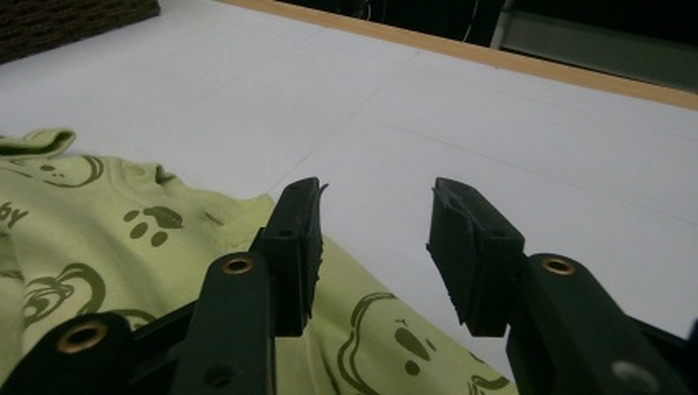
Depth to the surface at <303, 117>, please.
That's 279 mm.

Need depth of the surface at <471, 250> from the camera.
It's about 77 mm away.

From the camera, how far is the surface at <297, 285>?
Estimated at 74 mm.

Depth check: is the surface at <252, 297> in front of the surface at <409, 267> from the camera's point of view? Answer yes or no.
yes

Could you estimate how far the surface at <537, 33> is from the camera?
The surface at <537, 33> sits about 1390 mm away.

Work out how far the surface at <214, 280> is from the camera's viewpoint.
About 66 mm.

